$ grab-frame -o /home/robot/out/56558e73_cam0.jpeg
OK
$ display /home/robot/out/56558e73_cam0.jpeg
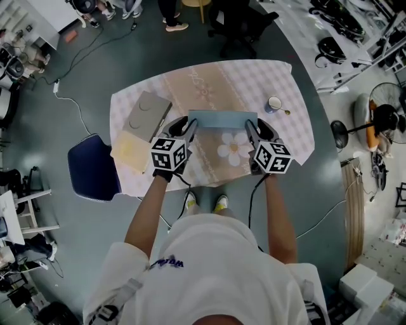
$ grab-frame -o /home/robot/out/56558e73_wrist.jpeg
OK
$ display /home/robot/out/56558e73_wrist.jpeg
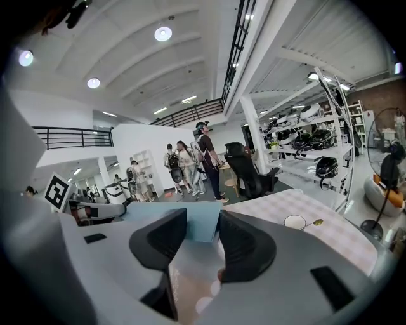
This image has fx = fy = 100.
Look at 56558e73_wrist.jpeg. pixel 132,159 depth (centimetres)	338
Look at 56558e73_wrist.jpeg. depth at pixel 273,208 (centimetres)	43
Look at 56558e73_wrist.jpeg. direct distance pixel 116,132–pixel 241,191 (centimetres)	537
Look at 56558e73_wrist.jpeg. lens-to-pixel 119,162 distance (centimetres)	354
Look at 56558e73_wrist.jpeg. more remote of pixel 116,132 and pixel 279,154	pixel 116,132
